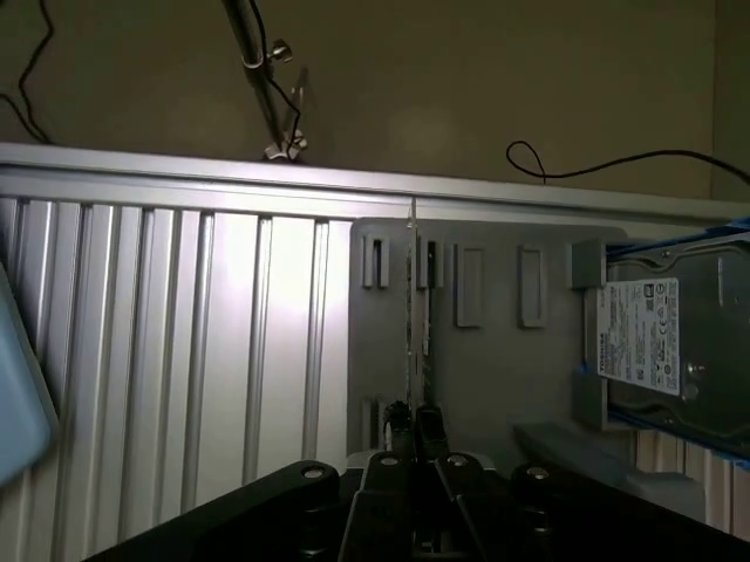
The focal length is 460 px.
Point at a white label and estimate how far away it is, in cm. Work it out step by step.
Location: (662, 334)
Edges: (638, 280), (638, 385)
Apparent span = 385 - 280 = 105 px
Actual span ≈ 6.1 cm
Depth = focal length * actual span / apparent span = 460 * 6.1 / 105 = 26.7 cm
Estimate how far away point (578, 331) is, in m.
0.329
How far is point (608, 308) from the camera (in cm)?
29.5
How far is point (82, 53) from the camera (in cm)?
113.9
